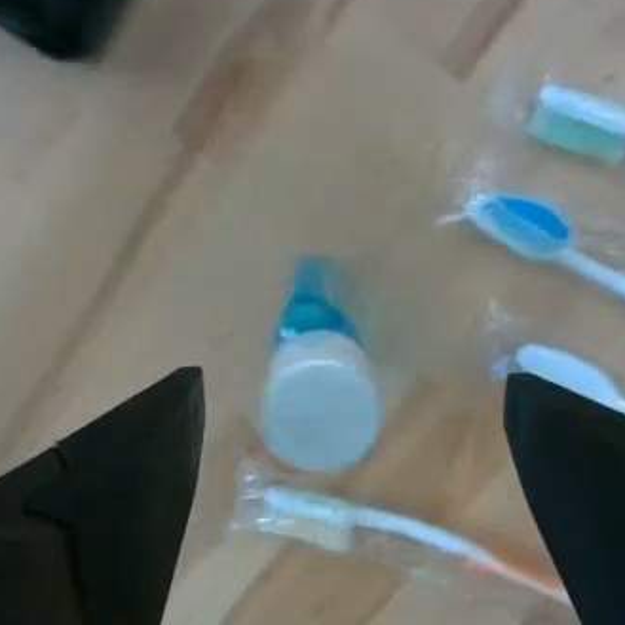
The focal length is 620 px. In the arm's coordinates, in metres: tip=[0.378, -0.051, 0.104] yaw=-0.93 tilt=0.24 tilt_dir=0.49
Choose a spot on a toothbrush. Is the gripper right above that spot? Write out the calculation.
Toothbrush: pixel (515, 219)
Where the gripper would land: (329, 331)
Offset right in the image ≈ 0.053 m
Offset up in the image ≈ 0.031 m
Image right, in the arm's axes = (cos(yaw), sin(yaw)) = (cos(-0.93), sin(-0.93)) = (0.598, -0.802)
Image up, in the arm's axes = (-sin(yaw), cos(yaw)) = (0.802, 0.598)
Move = offset right * image right + offset up * image up = 0.053 * (0.598, -0.802) + 0.031 * (0.802, 0.598) = (0.057, -0.024) m
New position = tip + move = (0.378, -0.051) + (0.057, -0.024) = (0.435, -0.075) m
Length of the move = sqrt(0.057^2 + (-0.024)^2) = 0.062 m
Lined up (within 0.02 m)? 0.062 >= 0.02, so no
